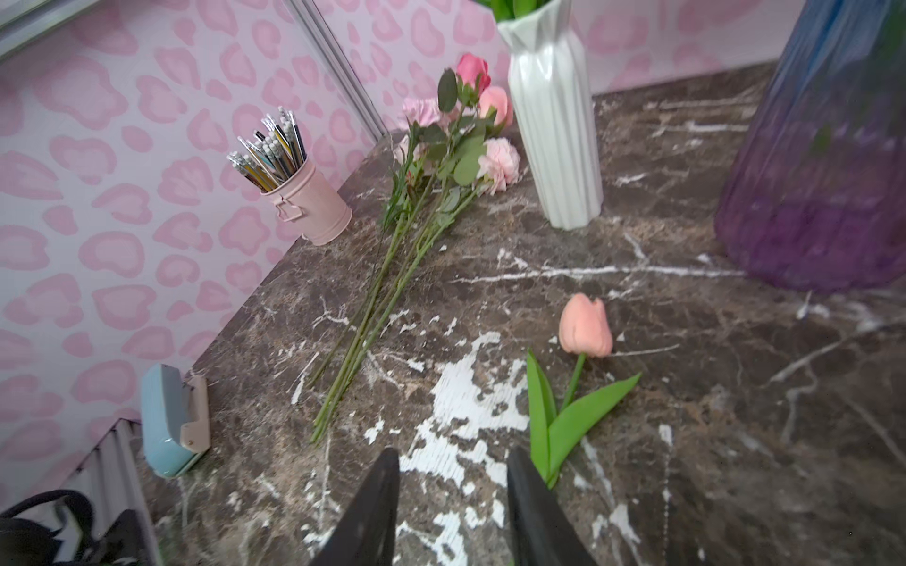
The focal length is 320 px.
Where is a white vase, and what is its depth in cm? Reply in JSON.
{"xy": [549, 69], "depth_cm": 22.6}
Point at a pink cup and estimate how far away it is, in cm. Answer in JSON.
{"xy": [309, 205], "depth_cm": 51.1}
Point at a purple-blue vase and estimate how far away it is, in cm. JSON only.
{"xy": [809, 222], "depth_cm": 17.8}
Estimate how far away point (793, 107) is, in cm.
16.2
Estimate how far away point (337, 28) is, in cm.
64.0
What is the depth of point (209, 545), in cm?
30.9
